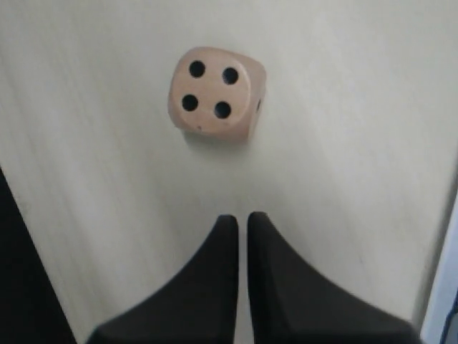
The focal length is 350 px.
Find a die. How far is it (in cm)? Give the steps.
Pixel: (217, 92)
Endpoints: (206, 135), (226, 51)
Size in pixels = √((226 - 206)² + (135 - 51)²) = 86 px
True size ≈ 3.2 cm
Distance from the camera = focal length × true size / size in pixels = 350 × 3.2 / 86 = 13.0 cm
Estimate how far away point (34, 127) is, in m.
0.176
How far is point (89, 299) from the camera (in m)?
0.174
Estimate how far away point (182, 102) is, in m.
0.134
